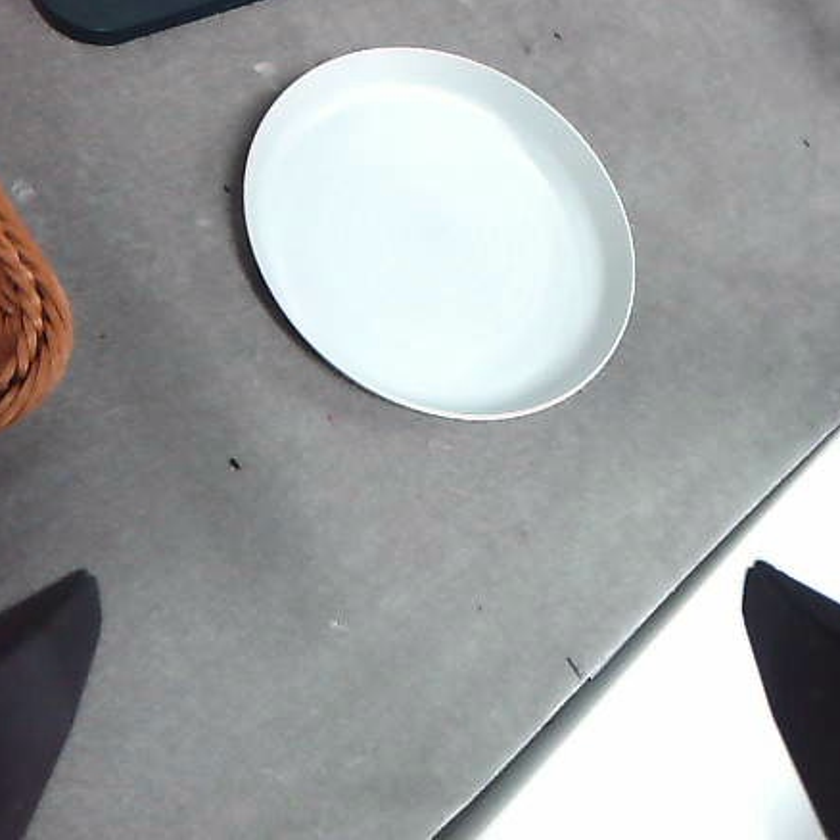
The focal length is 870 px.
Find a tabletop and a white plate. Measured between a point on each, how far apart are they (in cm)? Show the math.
Tabletop: at (374, 574), depth: about 34.2 cm
White plate: at (440, 233), depth: about 40.6 cm
Offset in the image plane: about 14.8 cm
Depth offset = 40.6 - 34.2 = 6.4 cm
Distance = sqrt(offset in the image plane^2 + depth offset^2) = sqrt(14.8^2 + 6.4^2) = 16.1 cm
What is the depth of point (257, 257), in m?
0.36
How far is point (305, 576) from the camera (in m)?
0.33
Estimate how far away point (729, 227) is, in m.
0.48
